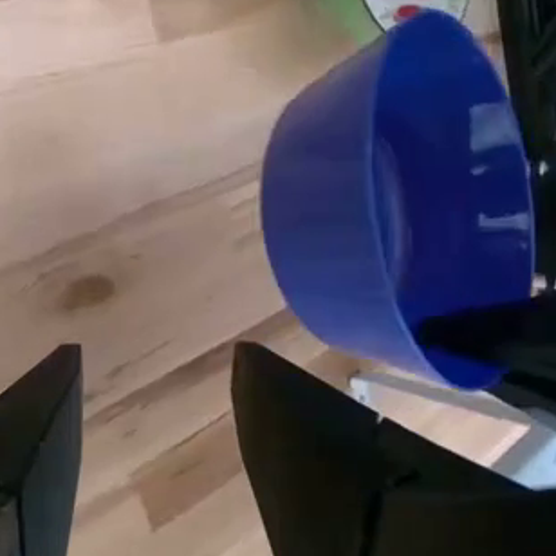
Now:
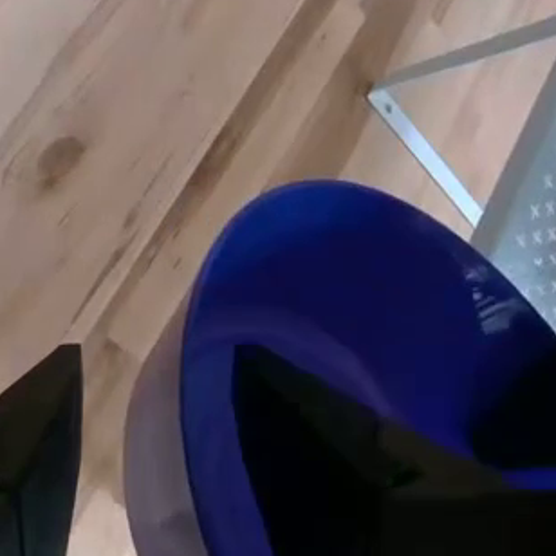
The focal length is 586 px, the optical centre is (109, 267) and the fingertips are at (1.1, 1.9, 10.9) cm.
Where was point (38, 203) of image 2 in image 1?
[50, 316]
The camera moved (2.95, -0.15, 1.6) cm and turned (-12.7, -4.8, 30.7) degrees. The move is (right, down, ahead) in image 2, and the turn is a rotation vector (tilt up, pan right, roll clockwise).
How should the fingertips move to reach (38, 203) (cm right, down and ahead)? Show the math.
Match in image 1: (50, 316)
Lens distortion: small
Corrected for the turn = (50, 316) rotated by (12.7, 4.8, -30.7) degrees = (96, 202)
Parallax in x = 96 - 38 = 58 px
Pixels from centre = 96 - 109 = -13 px
Depth = (focal length * move right - pixels from centre * move ahead) / parallax = (586 * 2.95 - (-13) * 1.6) / 58 = (1728.7 - (-20.8)) / 58 = 1749.5 / 58 = 30.2 cm
Right of the camera = (x - centre x) * depth / focal length = (38 - 109) * 30.2 / 586 = -3.7 cm
Down from the camera = (y - centre y) * depth / focal length = (203 - 267) * 30.2 / 586 = -3.3 cm
Offset = (right, down, depth) - fingertips = (-3.7, -3.3, 30.2) - (1.1, 1.9, 10.9) = (-4.8, -5.2, 19.3) cm
Between the fingers? no
